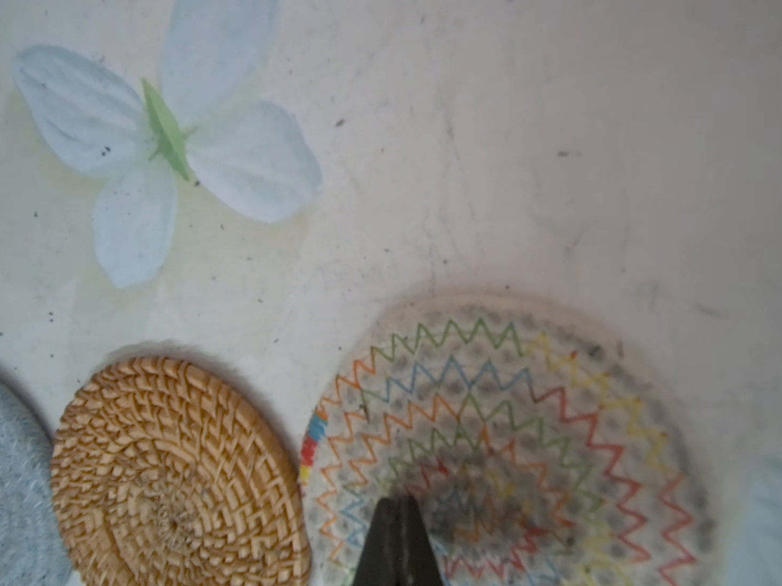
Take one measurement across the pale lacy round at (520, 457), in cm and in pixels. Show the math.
Actual size ≈ 9.8 cm
Opposite edges: (301, 457), (691, 457)
Apparent size = 691 - 301 = 390 px
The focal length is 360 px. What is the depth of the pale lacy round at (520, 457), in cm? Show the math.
Distance from the camera = focal length × actual size / apparent size = 360 × 9.8 / 390 = 9.0 cm
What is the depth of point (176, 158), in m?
0.110
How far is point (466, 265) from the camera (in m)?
0.091
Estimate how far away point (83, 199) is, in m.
0.123
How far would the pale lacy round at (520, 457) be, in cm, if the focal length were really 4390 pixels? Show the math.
Distance from the camera = focal length × actual size / apparent size = 4390 × 9.8 / 390 = 110.3 cm
